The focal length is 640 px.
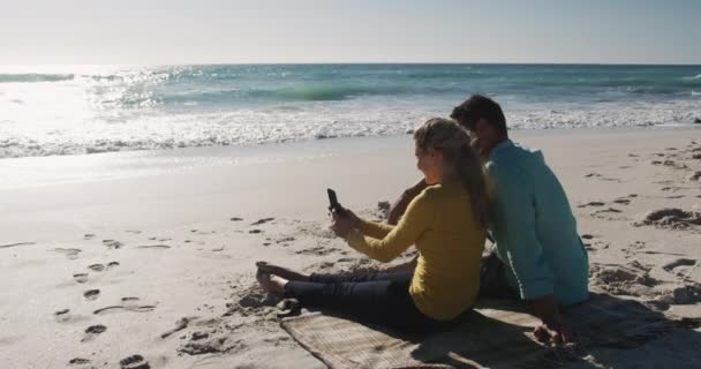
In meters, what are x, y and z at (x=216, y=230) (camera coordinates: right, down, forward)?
(-1.23, 0.42, 5.88)

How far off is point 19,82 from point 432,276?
40.4 meters

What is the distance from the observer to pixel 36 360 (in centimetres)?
331

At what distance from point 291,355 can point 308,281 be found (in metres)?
0.75

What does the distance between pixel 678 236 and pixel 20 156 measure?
9529 millimetres

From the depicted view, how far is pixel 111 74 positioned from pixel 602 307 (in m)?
50.3

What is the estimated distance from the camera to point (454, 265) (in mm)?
3221

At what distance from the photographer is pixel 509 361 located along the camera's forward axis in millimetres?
3123

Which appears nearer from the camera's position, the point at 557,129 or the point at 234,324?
the point at 234,324

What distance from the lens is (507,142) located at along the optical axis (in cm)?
332

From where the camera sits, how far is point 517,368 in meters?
3.04

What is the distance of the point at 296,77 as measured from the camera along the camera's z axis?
41.3 m

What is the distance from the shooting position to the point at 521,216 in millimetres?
3230

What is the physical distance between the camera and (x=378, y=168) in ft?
28.9

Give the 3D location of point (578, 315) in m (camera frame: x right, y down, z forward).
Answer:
(1.28, 0.74, 3.61)

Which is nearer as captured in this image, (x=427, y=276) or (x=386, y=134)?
(x=427, y=276)

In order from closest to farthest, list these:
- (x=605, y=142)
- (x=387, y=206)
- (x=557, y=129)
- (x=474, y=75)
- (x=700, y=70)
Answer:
(x=387, y=206) → (x=605, y=142) → (x=557, y=129) → (x=474, y=75) → (x=700, y=70)

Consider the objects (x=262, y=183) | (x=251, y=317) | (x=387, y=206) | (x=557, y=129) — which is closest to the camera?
(x=251, y=317)

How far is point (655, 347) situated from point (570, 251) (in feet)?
2.05

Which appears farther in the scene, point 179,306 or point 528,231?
point 179,306

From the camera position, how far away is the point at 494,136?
132 inches

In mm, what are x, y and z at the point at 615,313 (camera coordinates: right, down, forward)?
(1504, 731, 3648)

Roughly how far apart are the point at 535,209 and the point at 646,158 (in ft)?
22.6
